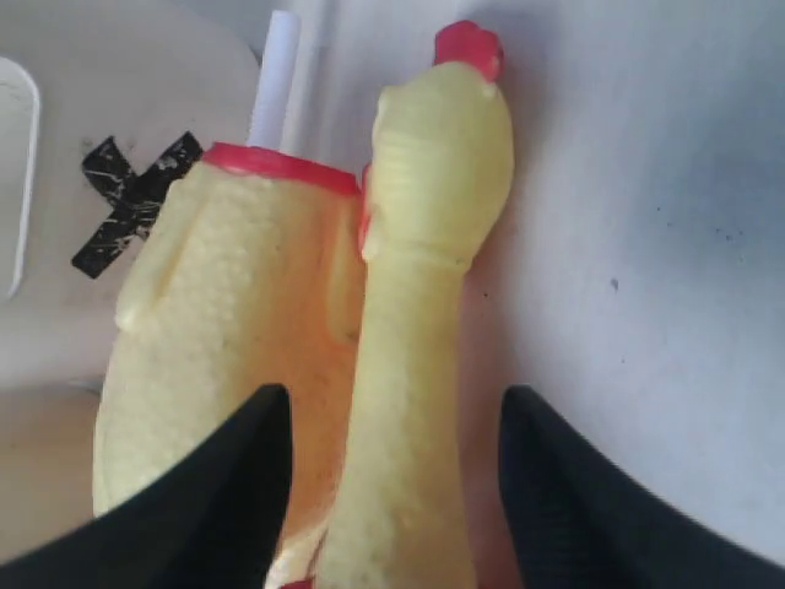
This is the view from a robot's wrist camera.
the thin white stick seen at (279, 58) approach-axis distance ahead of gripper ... 5.4 in
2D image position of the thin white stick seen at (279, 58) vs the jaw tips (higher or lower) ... higher
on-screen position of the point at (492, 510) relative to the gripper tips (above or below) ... below
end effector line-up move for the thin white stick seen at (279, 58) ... 1.7 in to the left, 2.6 in up
